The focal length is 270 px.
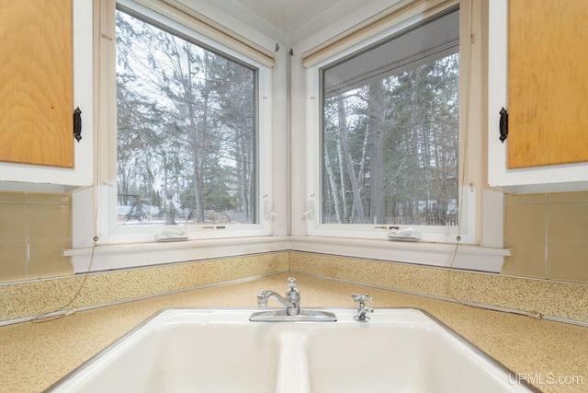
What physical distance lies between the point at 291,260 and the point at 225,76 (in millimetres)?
1118

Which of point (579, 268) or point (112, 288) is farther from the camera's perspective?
point (112, 288)

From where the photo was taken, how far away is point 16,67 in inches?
24.7

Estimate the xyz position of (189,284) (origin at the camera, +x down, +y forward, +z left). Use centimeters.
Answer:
(40, 121, 47)

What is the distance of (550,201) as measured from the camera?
2.83 ft

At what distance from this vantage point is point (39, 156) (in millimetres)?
656

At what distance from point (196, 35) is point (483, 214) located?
5.02 ft

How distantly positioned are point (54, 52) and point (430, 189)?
1366 millimetres

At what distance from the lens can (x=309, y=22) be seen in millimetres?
1634

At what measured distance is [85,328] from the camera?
816 millimetres

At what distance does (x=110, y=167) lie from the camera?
3.48 ft

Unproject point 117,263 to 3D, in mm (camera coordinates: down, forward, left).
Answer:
(256, 1029, 676)

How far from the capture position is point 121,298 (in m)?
1.03

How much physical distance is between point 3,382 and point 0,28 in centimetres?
77

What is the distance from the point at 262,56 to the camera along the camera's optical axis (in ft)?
5.15

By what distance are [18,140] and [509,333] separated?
137cm

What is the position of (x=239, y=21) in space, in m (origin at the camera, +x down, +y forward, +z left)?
(-0.95, 1.47, 0.30)

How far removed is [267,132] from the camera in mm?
1644

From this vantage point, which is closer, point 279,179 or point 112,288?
point 112,288

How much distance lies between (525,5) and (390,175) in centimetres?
77

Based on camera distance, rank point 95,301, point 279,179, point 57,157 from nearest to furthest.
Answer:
1. point 57,157
2. point 95,301
3. point 279,179

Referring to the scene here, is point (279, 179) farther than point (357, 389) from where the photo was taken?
Yes

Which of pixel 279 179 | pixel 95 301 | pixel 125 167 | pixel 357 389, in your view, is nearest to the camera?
pixel 357 389
